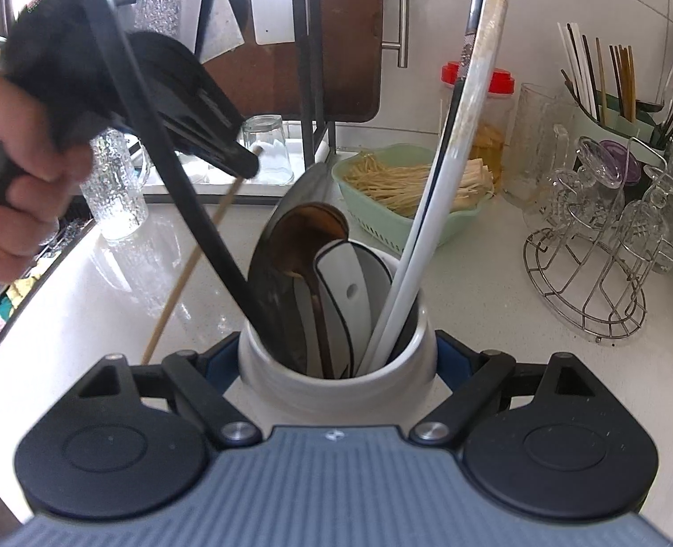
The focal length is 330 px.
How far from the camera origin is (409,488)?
0.043m

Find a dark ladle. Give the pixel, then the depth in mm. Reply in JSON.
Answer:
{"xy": [277, 258], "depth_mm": 97}

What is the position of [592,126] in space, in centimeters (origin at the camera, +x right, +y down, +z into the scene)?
(30.7, -17.2, 27.1)

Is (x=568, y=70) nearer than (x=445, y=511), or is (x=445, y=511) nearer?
(x=445, y=511)

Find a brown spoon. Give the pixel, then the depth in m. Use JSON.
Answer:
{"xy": [314, 231], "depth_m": 0.104}

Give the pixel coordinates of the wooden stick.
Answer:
(185, 280)

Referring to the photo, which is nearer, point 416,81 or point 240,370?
point 240,370

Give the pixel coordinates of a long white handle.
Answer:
(441, 182)

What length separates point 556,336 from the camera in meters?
0.251

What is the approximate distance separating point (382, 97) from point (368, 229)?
216 mm

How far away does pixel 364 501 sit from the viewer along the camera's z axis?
0.134ft

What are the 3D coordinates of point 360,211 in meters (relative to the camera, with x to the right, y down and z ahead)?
(0.023, -0.060, 0.311)

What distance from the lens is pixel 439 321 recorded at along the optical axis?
27.7 cm

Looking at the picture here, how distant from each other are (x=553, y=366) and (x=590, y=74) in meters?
0.375

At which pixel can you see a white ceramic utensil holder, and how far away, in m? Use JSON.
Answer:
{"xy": [331, 397], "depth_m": 0.095}

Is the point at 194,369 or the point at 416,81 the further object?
the point at 416,81

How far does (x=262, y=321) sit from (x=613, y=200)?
32.6 centimetres

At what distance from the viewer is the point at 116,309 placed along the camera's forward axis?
0.299 m

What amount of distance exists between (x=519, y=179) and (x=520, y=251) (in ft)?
0.405

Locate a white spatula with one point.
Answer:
[353, 284]

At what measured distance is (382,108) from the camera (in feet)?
1.383

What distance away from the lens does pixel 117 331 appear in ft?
0.908

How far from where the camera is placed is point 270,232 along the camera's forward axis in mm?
95
